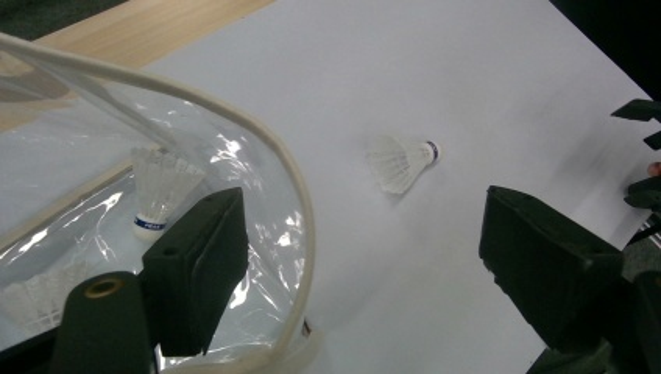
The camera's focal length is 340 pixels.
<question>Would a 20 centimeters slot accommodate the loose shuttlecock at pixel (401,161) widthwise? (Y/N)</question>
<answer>Y</answer>
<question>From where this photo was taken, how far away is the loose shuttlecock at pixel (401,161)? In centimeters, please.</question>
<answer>38.1</answer>
